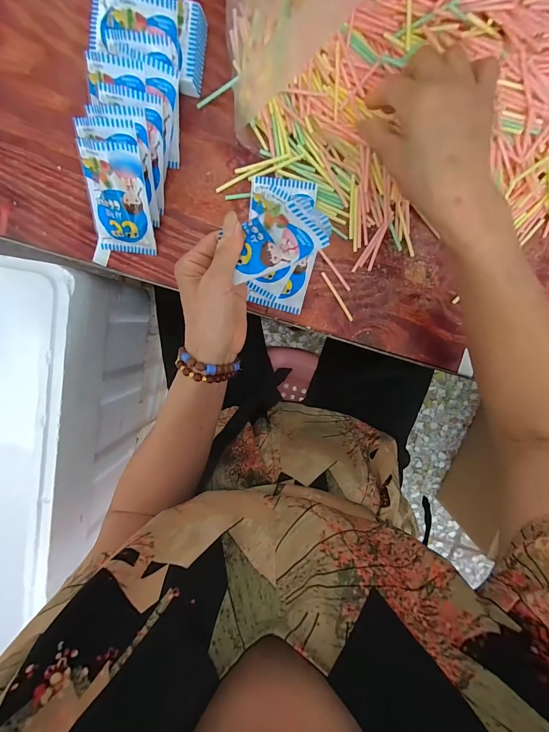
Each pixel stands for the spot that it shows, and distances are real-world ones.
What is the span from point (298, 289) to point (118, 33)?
291 mm

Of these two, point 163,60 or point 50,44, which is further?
point 50,44

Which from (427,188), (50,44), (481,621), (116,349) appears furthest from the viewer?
(116,349)

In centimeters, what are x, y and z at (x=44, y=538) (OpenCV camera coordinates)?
(-28.7, 21.5, 40.3)

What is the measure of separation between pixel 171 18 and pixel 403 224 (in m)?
0.29

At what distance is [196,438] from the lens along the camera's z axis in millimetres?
332

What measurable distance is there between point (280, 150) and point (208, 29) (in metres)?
0.14

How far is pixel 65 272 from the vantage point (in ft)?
1.22

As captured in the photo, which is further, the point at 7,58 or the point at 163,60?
the point at 7,58

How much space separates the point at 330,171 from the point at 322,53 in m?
0.10

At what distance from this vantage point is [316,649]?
0.19 meters

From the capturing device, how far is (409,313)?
36.5cm

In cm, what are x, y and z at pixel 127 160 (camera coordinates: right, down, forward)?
(-14.5, -20.4, 32.0)

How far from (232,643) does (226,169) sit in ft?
1.36

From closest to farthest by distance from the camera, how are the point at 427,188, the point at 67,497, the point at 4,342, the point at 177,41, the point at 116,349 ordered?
the point at 427,188 → the point at 177,41 → the point at 67,497 → the point at 116,349 → the point at 4,342

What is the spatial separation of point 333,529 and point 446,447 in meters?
0.92

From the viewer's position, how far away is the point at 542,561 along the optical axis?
0.20 m

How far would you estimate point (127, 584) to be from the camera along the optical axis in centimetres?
21.9

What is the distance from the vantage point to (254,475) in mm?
380

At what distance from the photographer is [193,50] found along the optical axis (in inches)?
12.52

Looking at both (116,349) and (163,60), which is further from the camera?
(116,349)

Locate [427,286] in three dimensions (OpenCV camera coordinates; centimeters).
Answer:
(17.1, -8.8, 36.1)

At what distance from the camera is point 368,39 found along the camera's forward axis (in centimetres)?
31.5
